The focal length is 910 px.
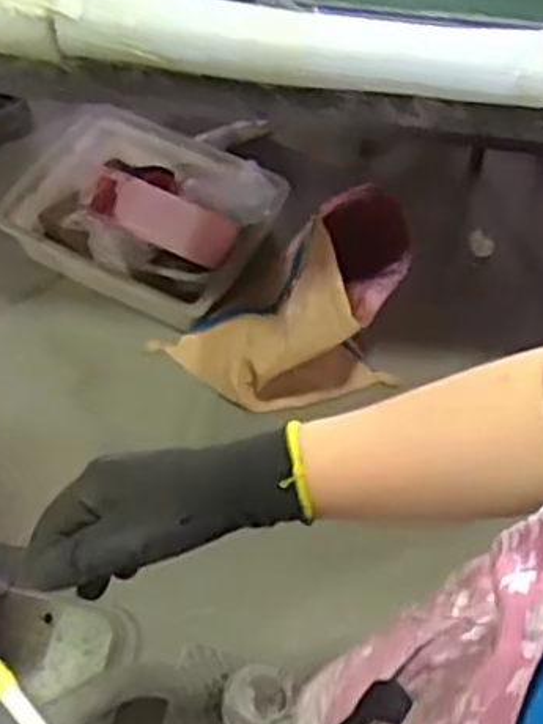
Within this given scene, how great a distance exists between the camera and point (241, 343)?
5.340ft

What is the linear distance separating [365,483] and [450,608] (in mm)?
165

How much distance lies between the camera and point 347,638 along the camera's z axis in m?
1.38

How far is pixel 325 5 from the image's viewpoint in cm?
90.5

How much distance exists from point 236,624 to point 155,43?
0.85 m

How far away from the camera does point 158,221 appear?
1692mm

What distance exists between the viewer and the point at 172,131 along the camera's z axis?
6.448ft

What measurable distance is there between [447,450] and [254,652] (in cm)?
99.3

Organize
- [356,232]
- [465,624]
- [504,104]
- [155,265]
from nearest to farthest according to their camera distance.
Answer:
[465,624] → [504,104] → [356,232] → [155,265]

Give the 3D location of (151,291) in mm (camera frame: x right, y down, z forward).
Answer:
(-228, -135, 1718)

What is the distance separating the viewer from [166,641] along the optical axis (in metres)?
1.34

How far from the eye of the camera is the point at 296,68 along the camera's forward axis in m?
0.88

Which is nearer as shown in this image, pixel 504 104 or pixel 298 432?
pixel 298 432

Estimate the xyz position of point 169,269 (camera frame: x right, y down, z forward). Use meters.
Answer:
(-0.196, -0.177, 1.720)

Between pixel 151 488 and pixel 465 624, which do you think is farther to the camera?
pixel 465 624

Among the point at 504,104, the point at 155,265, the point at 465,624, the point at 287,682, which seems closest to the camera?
the point at 465,624

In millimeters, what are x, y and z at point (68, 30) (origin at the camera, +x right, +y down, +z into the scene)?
(-202, -330, 882)

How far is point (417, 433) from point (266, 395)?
4.014 ft

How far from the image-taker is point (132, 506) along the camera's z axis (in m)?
0.48

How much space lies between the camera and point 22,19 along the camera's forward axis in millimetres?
874

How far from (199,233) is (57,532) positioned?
1.25 metres

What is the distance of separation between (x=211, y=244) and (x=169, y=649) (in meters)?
0.73
